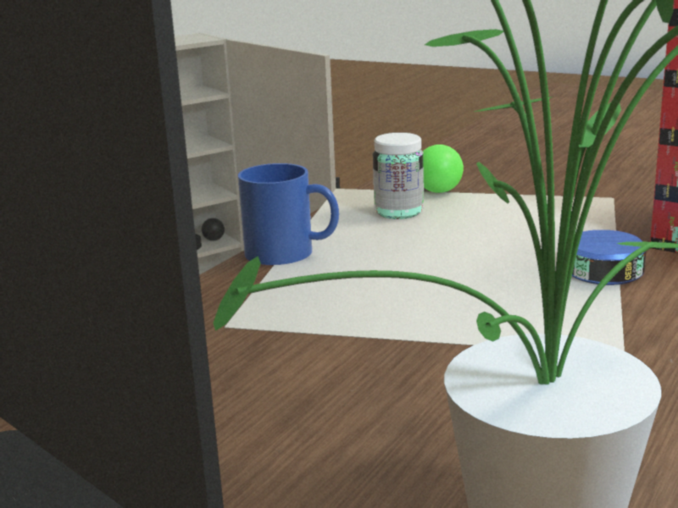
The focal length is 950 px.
The range from the camera to the mug located at (280, 212) is 1.08 metres.
The picture puts the ball located at (441, 168) at a depth of 1.29 metres.
Comparing the can located at (606, 256) and the jar located at (398, 175), the smaller distance from the camera belongs to the can.
In camera coordinates, the surface at (6, 435) has a depth of 0.76 metres.
Of the surface at (617, 279) and the surface at (269, 422), the camera is farther from the surface at (617, 279).
